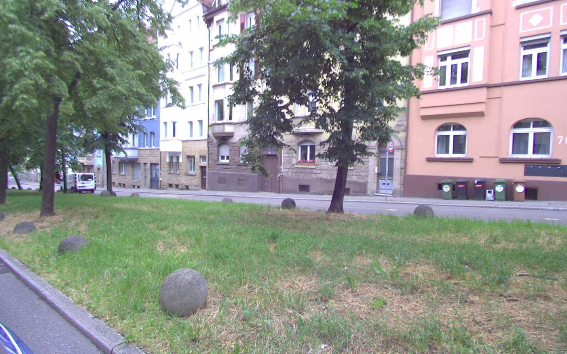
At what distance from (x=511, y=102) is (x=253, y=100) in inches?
497

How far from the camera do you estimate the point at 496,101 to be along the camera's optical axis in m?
15.2

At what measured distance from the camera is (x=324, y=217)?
8.50 meters

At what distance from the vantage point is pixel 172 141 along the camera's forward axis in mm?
32495

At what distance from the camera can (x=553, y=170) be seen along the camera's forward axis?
13904 millimetres

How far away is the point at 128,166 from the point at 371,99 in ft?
128

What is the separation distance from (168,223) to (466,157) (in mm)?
14011

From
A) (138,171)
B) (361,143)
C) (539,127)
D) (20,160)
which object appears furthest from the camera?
(138,171)

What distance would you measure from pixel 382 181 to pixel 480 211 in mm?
7434

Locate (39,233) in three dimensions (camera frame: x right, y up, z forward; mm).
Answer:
(-6086, -1363, 8496)

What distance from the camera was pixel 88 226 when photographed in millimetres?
8879

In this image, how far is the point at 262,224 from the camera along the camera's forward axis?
7.82 m

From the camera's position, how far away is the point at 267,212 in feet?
34.1

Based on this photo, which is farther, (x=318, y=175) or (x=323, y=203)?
(x=318, y=175)

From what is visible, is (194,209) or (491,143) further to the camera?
(491,143)

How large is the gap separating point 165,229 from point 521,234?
271 inches

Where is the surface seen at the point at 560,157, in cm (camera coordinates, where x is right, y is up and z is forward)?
(1122, 77, 1378)

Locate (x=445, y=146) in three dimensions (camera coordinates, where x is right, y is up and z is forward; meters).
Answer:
(8.20, 1.50, 17.19)

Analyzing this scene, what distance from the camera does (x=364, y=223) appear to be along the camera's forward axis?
734cm

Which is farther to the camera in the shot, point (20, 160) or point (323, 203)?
point (20, 160)

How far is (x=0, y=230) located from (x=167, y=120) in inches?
958

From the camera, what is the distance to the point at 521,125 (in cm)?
1509

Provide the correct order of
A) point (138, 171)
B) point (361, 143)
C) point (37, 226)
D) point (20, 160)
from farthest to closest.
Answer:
point (138, 171) > point (20, 160) > point (37, 226) > point (361, 143)
